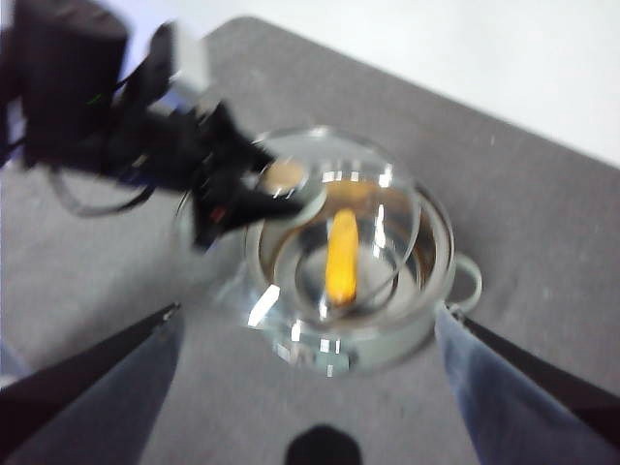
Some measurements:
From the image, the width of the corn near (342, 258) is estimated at 0.038 meters.
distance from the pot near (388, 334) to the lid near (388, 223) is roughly 0.171 meters
